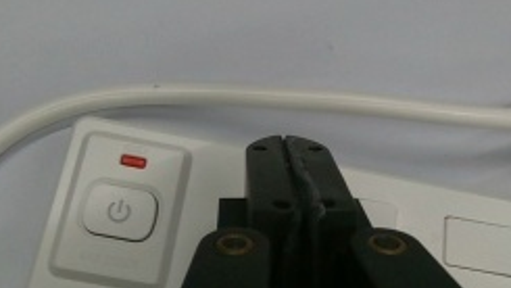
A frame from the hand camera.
Prompt: will need to grip the power button at [122, 207], how wide is it
Response: 13mm

Prompt: Guess how far the white power strip at [147, 180] is from the lens.
Response: 119mm

Prompt: Give the true size of the power button at [122, 207] along its longest axis.
Response: 18mm

